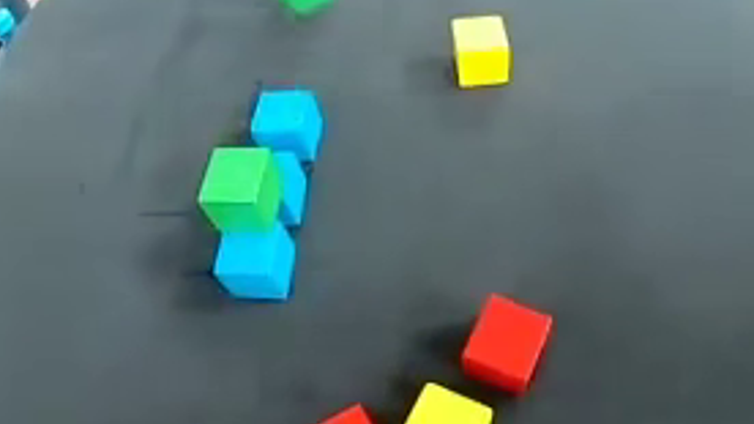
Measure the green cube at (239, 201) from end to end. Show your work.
Real span ≈ 3.8 cm
Opposite edges: (239, 149), (239, 231)
Apparent span = 231 - 149 = 82 px
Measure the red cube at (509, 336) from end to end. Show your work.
Real span ≈ 3.6 cm
Opposite edges: (489, 384), (522, 306)
Apparent span = √((522 - 489)² + (384 - 306)²) = 85 px
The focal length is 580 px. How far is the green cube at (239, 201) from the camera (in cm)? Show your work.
Depth = focal length · real span / apparent span = 580 · 3.8 / 82 = 26.9 cm
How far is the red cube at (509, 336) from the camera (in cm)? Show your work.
Depth = focal length · real span / apparent span = 580 · 3.6 / 85 = 24.6 cm
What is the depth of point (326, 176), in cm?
32.1
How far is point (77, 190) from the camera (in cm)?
34.0
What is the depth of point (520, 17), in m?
0.369
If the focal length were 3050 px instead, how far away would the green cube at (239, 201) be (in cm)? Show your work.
Depth = focal length · real span / apparent span = 3050 · 3.8 / 82 = 141.3 cm
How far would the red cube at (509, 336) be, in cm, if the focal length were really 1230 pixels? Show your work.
Depth = focal length · real span / apparent span = 1230 · 3.6 / 85 = 52.1 cm
